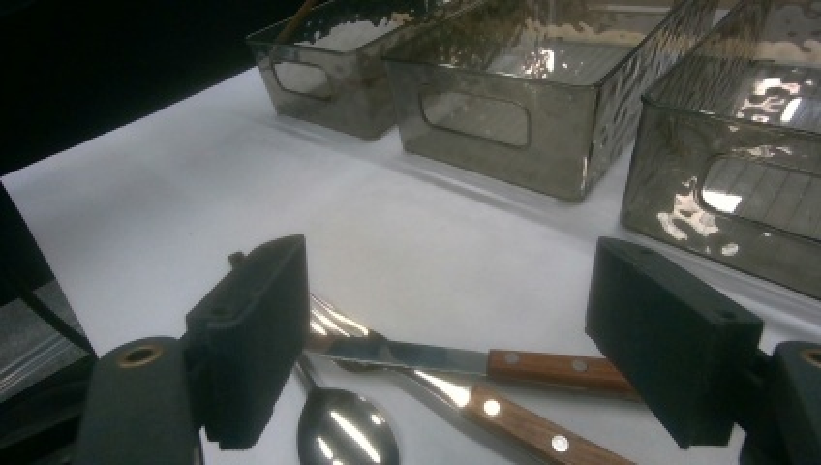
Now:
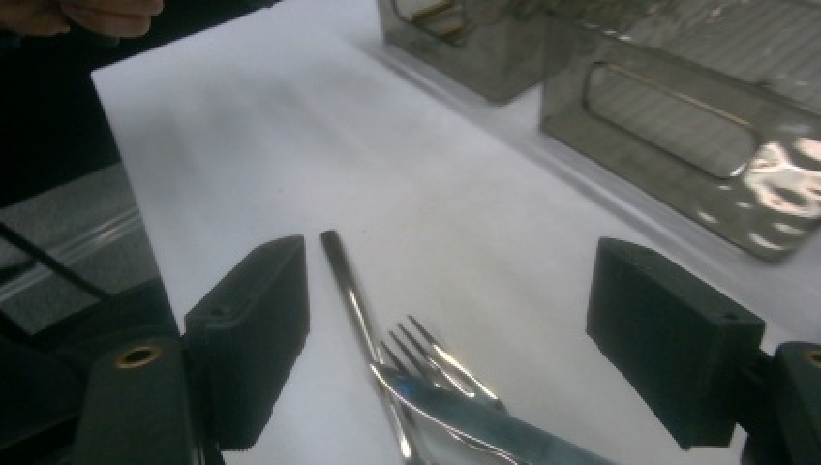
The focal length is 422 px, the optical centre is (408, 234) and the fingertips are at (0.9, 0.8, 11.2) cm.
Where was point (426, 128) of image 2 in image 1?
[315, 166]
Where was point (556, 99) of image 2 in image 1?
[408, 124]
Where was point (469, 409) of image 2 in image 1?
[356, 342]
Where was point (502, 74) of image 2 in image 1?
[369, 117]
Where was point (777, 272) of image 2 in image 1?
[581, 207]
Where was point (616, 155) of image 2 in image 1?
[460, 154]
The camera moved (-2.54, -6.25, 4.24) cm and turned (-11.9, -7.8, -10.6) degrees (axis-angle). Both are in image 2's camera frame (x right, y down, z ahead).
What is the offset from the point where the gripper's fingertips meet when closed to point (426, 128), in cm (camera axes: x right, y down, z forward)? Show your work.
In image 1: (315, 166)
Lens distortion: small
Without the rotation = (315, 166) rotated by (11.9, 7.8, 10.6) degrees = (393, 62)
Disparity in y = 62 - 128 = -66 px
Pixels from centre = 62 - 234 = -172 px
Depth = (focal length * move down - pixels from centre * move ahead) / disparity = (422 * (-6.25) - (-172) * 4.24) / (-66) = (-2637.5 - (-729.28)) / (-66) = -1908.22 / (-66) = 28.9 cm
Right of the camera = (x - centre x) * depth / focal length = (426 - 408) * 28.9 / 422 = 1.2 cm
Down from the camera = (y - centre y) * depth / focal length = (128 - 234) * 28.9 / 422 = -7.3 cm
From the fingertips = (right, down, depth) - fingertips = (1.2, -7.3, 28.9) - (0.9, 0.8, 11.2) = (0.3, -8.1, 17.7) cm
Would the fingertips close on that exact spot? no
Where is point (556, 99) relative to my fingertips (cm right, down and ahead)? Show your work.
In image 1: (408, 124)
Lens distortion: small
Without the rotation = (408, 124) rotated by (11.9, 7.8, 10.6) degrees = (499, 29)
Disparity in y = 29 - 99 = -70 px
Pixels from centre = 29 - 234 = -205 px
Depth = (focal length * move down - pixels from centre * move ahead) / disparity = (422 * (-6.25) - (-205) * 4.24) / (-70) = (-2637.5 - (-869.2)) / (-70) = -1768.3 / (-70) = 25.3 cm
Right of the camera = (x - centre x) * depth / focal length = (556 - 408) * 25.3 / 422 = 8.9 cm
Down from the camera = (y - centre y) * depth / focal length = (99 - 234) * 25.3 / 422 = -8.1 cm
From the fingertips = (right, down, depth) - fingertips = (8.9, -8.1, 25.3) - (0.9, 0.8, 11.2) = (8.0, -8.9, 14.1) cm
Would the fingertips close on that exact spot? no
